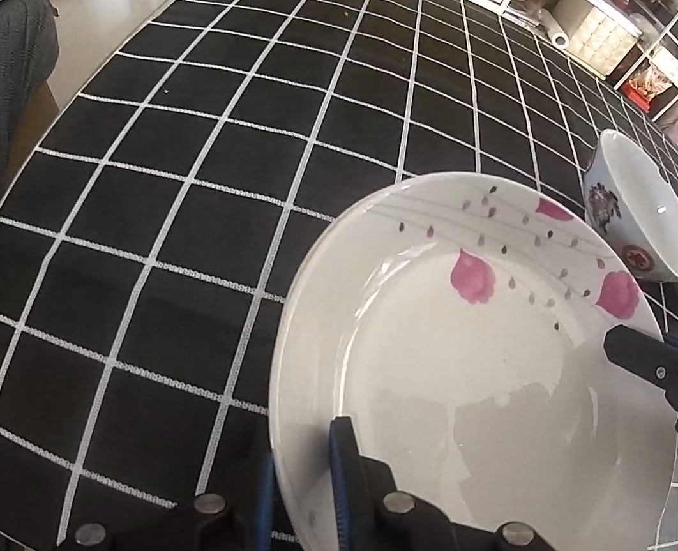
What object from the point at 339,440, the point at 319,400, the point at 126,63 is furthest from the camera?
the point at 126,63

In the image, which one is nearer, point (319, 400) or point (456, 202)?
point (319, 400)

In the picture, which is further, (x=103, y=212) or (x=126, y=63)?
(x=126, y=63)

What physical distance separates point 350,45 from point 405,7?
0.400 feet

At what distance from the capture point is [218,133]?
19.0 centimetres

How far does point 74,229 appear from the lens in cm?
14.9

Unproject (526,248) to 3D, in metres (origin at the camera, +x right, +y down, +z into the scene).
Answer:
(0.088, -0.015, 0.169)

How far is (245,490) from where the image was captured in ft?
0.241

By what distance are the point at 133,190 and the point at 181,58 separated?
0.112 m

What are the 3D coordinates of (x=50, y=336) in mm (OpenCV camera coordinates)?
(-119, 22, 128)

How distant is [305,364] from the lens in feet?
0.377

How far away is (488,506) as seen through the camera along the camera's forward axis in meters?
0.129

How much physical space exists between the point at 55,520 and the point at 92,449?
3.6cm

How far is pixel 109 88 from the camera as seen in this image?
189mm

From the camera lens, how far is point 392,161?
209 millimetres

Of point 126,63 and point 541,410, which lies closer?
point 541,410

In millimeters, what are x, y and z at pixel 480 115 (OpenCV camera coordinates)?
(103, -117, 254)

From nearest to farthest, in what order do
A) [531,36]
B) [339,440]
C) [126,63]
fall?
[339,440] < [126,63] < [531,36]

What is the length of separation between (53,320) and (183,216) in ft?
0.243

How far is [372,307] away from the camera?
14.3 centimetres

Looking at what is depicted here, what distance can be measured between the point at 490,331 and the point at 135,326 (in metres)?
0.147

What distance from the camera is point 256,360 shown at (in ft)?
0.484

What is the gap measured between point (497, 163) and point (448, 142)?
3.7cm
